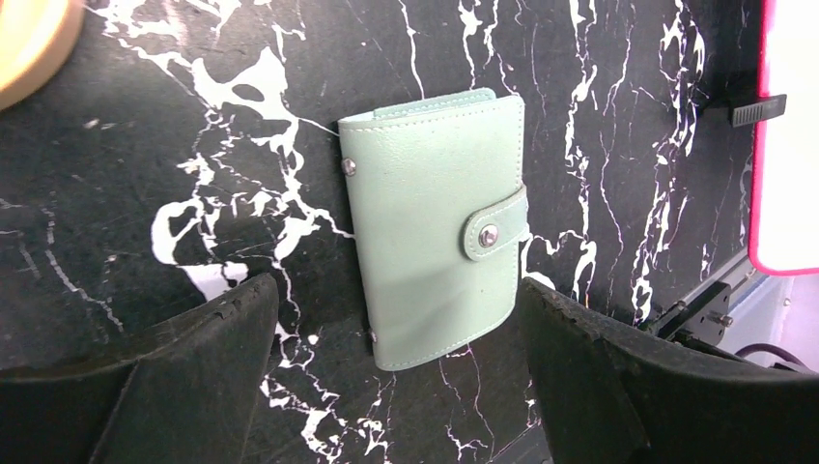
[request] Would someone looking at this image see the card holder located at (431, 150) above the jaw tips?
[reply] yes
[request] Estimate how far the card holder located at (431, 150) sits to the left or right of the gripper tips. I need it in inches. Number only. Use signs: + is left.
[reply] -0.5
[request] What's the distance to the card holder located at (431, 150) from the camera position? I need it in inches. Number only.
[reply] 5.9
